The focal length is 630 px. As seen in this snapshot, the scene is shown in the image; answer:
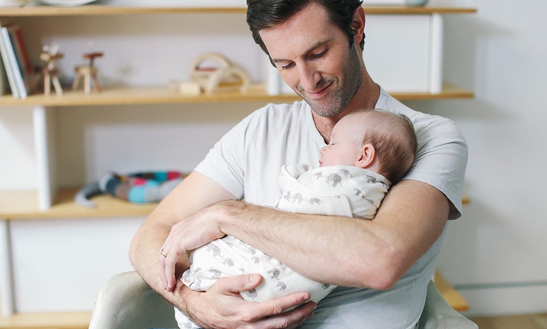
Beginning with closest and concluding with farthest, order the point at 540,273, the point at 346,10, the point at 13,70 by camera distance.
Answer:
1. the point at 346,10
2. the point at 13,70
3. the point at 540,273

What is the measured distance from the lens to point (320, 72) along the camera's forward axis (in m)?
1.49

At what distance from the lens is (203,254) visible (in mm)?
1313

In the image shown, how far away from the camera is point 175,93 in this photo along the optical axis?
2.59 meters

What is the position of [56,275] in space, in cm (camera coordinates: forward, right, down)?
(274, -95, 49)

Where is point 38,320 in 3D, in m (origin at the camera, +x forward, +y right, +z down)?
(2.69, -1.01, 0.67)

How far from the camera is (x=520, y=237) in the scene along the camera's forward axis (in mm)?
3061

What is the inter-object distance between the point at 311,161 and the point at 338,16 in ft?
1.18

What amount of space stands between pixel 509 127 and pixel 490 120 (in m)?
0.10

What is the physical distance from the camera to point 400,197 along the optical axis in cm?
122

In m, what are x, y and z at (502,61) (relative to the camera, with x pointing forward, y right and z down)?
(2.88, 1.05, -0.48)

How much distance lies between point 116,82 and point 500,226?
195 cm

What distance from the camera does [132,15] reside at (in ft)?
9.07

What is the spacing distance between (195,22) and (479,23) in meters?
1.28

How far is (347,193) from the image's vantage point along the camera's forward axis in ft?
4.00

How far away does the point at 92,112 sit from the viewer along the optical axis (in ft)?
9.33

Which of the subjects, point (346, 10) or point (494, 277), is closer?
point (346, 10)

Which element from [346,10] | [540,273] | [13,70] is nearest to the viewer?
[346,10]

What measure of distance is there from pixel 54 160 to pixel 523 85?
216cm

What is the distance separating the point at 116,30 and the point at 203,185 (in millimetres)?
1371

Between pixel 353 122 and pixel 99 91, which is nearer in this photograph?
pixel 353 122

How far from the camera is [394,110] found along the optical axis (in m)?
1.56

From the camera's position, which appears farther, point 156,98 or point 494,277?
point 494,277
